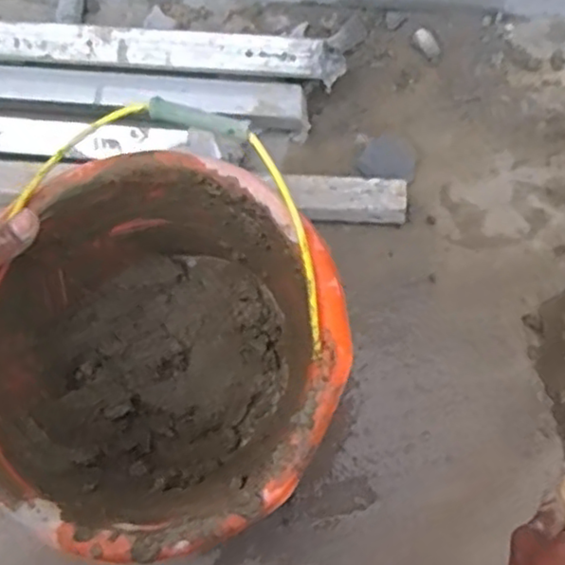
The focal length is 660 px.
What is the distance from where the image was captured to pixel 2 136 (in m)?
0.736

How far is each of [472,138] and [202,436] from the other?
424 mm

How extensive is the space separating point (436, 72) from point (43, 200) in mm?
450

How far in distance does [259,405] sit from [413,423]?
6.07 inches

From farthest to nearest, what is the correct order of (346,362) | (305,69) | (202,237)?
(305,69) → (202,237) → (346,362)

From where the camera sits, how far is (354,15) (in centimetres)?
76.2

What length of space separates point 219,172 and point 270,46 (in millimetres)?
221

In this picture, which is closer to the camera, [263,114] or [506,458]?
[506,458]

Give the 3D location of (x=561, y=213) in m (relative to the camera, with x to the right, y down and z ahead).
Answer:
(0.292, -0.072, 0.673)

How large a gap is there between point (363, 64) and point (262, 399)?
400mm

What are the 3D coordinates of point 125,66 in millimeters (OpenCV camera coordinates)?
(-161, -222, 709)

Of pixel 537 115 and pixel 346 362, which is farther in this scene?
pixel 537 115

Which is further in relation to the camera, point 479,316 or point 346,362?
point 479,316

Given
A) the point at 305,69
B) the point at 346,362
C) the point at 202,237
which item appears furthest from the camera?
the point at 305,69

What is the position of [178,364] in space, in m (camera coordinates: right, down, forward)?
(-0.097, 0.078, 0.629)

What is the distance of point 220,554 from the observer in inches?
24.44

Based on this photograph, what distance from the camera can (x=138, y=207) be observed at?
56.0 cm

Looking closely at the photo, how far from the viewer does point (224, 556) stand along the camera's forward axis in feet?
2.032

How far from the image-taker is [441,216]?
27.29 inches

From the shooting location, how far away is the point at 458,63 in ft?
2.409

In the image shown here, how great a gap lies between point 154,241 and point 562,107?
45.9cm

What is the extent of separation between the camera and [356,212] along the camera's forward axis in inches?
26.55

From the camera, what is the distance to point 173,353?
617mm
